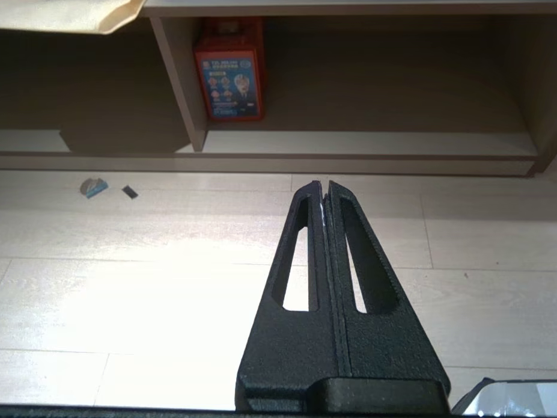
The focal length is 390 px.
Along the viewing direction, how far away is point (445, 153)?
886 millimetres

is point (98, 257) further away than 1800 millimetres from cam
No

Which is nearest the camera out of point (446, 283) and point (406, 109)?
Point (446, 283)

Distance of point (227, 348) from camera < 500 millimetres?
No

